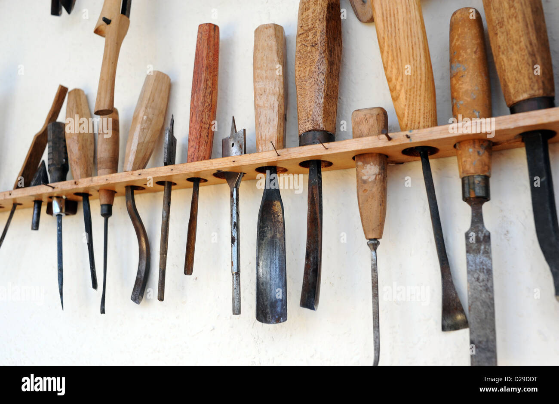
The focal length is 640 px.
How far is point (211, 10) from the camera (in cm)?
66.1
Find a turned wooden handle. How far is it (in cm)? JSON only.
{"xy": [203, 94], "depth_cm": 59.3}
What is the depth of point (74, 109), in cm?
69.3
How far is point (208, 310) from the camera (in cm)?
58.6
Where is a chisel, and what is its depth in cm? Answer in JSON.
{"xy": [475, 172], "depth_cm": 47.1}
